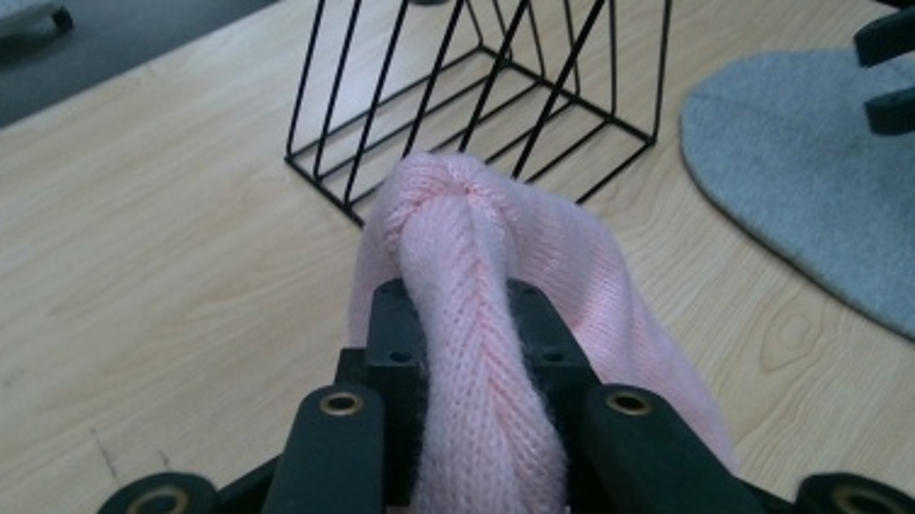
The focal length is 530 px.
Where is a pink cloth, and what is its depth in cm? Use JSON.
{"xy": [467, 231], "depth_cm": 9.8}
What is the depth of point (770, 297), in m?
0.282
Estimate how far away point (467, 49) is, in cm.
42.0
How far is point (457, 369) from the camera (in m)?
0.080
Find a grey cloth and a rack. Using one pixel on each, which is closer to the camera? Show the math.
Grey cloth: at (809, 178), depth ≈ 32.4 cm
Rack: at (520, 90), depth ≈ 38.6 cm
Depths: 32.4 < 38.6
Answer: grey cloth
